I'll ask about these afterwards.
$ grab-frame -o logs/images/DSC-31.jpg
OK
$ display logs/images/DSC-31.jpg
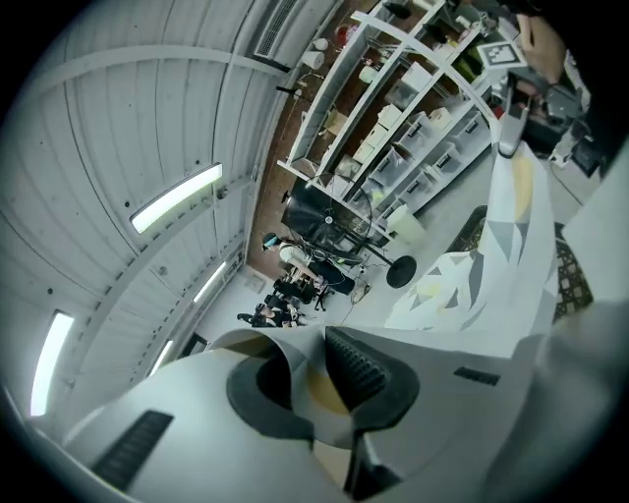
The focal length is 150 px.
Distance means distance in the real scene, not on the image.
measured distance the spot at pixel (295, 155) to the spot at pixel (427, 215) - 1.95 metres.
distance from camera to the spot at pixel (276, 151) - 2.40 metres.
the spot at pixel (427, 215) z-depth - 1.65 metres.
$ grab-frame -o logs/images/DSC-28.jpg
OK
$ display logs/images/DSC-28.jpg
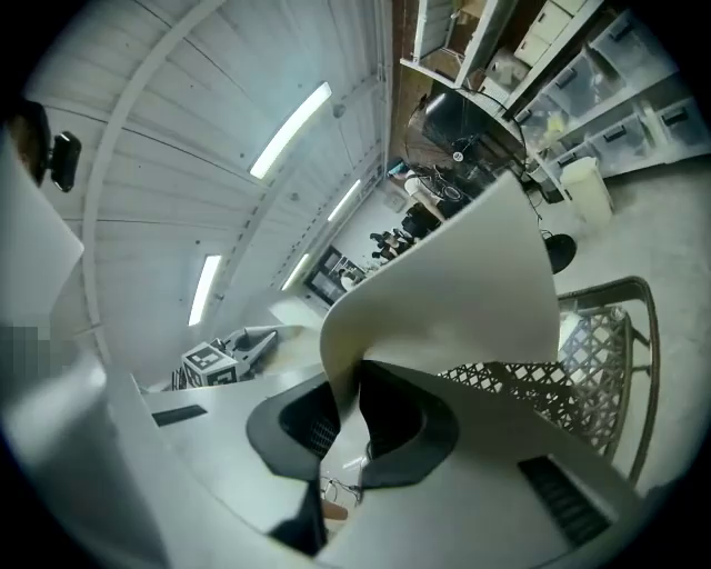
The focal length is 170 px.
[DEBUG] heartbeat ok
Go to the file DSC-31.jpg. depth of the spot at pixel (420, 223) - 1.63 metres.
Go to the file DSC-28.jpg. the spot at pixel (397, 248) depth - 2.69 metres.
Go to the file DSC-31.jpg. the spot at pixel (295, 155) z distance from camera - 1.85 metres.
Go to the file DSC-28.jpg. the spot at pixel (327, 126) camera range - 1.94 metres.
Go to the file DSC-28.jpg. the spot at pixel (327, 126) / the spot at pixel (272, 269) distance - 3.38 metres.
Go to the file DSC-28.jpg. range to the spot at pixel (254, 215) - 2.27 metres.
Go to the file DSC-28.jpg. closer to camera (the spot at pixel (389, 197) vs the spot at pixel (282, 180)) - The spot at pixel (282, 180).
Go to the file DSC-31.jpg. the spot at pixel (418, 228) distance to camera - 1.63 metres.
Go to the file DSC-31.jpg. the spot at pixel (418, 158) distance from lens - 1.30 metres.
